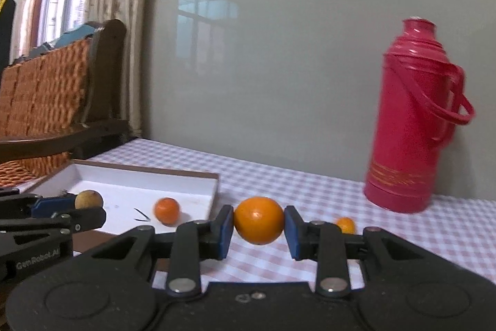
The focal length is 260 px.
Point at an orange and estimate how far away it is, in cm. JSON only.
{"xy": [258, 217], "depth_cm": 13.3}
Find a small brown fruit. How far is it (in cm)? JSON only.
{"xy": [88, 199], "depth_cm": 18.7}
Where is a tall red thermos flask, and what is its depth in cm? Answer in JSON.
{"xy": [423, 99], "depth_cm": 33.4}
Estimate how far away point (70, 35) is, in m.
0.76
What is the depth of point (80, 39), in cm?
68.2
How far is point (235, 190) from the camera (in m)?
0.51
